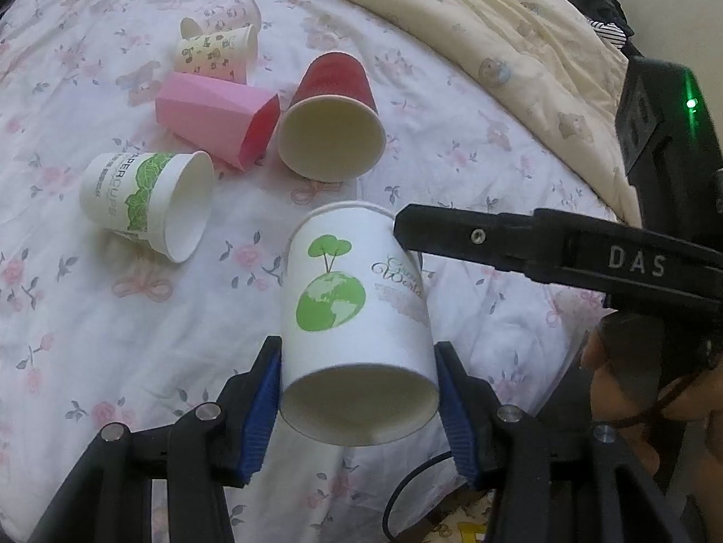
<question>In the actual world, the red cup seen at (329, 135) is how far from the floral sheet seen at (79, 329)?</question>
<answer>~23.4 cm.</answer>
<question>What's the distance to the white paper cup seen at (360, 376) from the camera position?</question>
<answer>~9.5 cm.</answer>
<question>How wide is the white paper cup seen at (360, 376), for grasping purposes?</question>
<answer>~4.9 cm.</answer>
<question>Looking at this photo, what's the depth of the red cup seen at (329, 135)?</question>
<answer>~25.1 cm.</answer>
